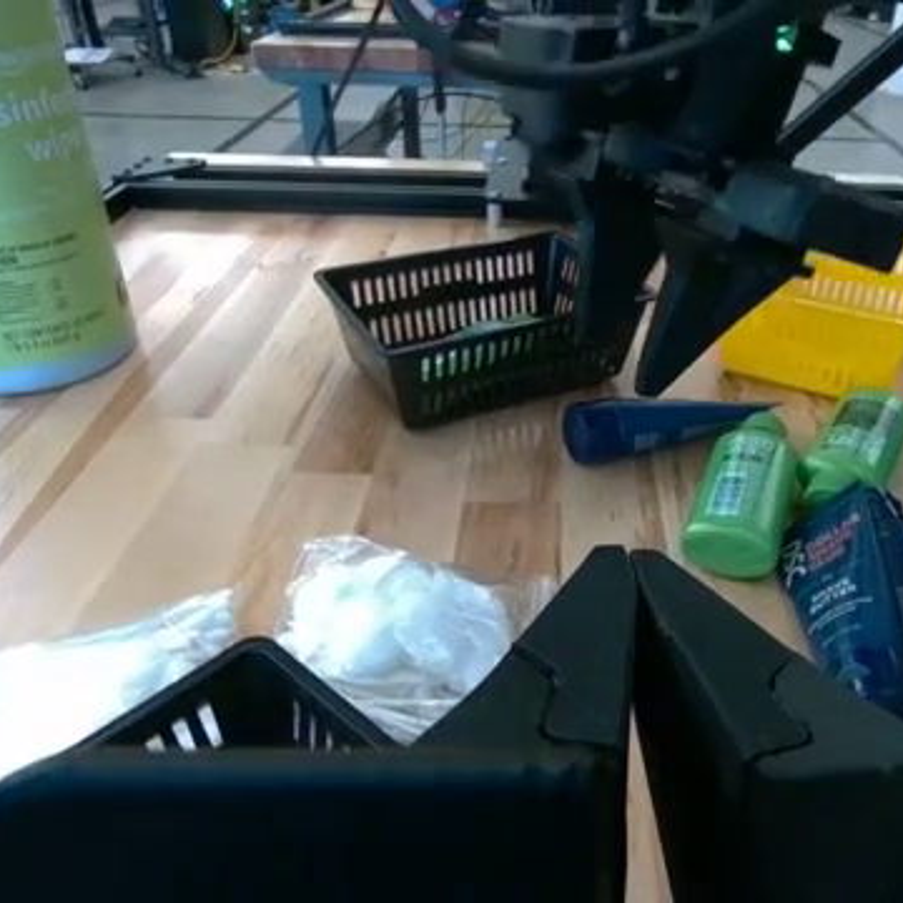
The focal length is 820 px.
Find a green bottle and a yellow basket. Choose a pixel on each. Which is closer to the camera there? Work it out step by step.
Green bottle: pixel (736, 528), depth: about 31.1 cm
Yellow basket: pixel (823, 339), depth: about 42.9 cm
Depths: 31.1 < 42.9
Closer: green bottle
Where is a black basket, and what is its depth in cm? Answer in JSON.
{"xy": [249, 701], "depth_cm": 21.7}
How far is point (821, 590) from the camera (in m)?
0.292
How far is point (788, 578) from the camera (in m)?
0.314
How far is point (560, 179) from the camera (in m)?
0.341
